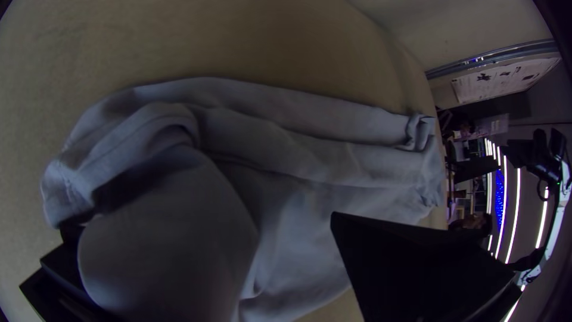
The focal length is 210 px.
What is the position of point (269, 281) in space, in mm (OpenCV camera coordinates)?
(-2, 62, 96)

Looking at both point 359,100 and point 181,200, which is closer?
point 181,200

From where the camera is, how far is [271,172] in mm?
93

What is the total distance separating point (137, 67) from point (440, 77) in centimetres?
107.2

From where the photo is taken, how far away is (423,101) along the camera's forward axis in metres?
0.448

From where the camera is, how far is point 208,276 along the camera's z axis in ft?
0.199

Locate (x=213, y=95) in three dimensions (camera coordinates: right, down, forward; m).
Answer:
(-0.036, -0.041, 0.116)

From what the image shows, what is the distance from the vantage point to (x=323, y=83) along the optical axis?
0.184 metres

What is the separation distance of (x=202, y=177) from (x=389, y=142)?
25.3cm

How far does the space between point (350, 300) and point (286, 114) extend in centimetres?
21.4

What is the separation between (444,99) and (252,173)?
6.176 ft

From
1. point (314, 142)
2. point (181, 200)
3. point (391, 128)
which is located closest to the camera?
point (181, 200)

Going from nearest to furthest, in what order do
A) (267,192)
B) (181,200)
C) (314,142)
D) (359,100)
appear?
(181,200) → (267,192) → (314,142) → (359,100)

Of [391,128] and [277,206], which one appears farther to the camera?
[391,128]

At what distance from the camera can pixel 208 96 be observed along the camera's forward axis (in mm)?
114

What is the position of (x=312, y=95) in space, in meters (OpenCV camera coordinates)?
(0.032, -0.056, 0.161)

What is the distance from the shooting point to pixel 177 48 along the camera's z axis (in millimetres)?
108

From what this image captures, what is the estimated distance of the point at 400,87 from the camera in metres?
0.327

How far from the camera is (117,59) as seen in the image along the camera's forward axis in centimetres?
8.5

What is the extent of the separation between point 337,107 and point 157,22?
0.165 m

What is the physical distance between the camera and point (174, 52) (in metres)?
0.107

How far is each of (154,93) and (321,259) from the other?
0.135m

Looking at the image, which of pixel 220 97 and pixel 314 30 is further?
pixel 314 30
